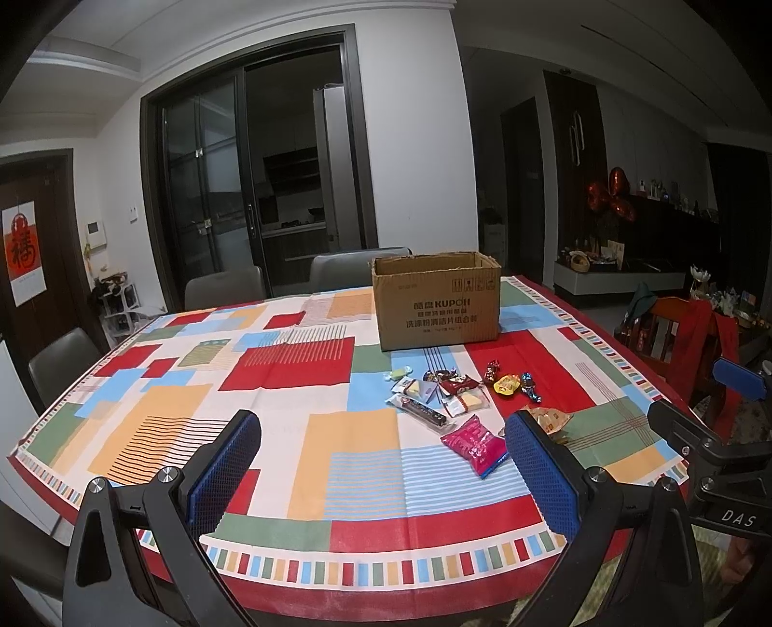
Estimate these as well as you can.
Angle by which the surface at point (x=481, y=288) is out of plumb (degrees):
1
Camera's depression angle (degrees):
22
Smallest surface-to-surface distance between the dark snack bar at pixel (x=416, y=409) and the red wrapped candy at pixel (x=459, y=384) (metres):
0.05
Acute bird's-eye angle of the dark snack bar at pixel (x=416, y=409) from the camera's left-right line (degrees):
43
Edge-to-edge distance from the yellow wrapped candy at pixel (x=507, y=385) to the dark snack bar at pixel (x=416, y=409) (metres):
0.10
